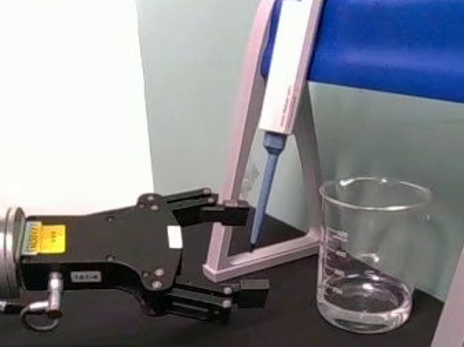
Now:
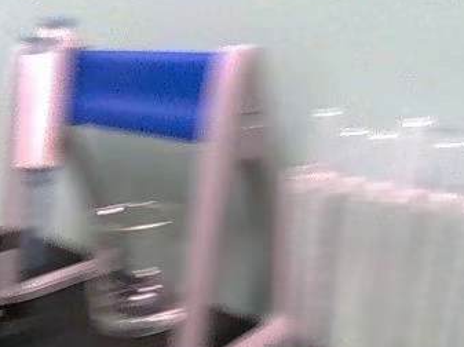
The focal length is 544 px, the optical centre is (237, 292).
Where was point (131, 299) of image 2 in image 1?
[363, 288]
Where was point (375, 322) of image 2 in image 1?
out of view
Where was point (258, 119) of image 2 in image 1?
out of view
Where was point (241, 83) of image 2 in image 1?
out of view
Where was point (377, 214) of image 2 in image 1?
out of view
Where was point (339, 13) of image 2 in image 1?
out of view
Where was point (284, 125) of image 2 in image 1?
out of view
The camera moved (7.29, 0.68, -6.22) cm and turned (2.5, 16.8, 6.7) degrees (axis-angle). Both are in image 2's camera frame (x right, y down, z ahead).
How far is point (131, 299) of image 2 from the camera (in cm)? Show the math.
Match in image 1: (363, 288)
Lens distortion: small
Corrected for the turn = (363, 288) rotated by (-2.5, -16.8, -6.7) degrees = (202, 307)
Disparity in x = 202 - 131 = 71 px
Pixels from centre = 202 - 237 = -35 px
Depth = (focal length * move right - pixels from centre * move ahead) / disparity = (544 * 7.29 - (-35) * (-6.22)) / 71 = (3965.76 - 217.7) / 71 = 3748.06 / 71 = 52.8 cm
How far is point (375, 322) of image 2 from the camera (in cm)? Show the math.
Match in image 1: out of view, so can't triangulate
Depth: about 48.6 cm
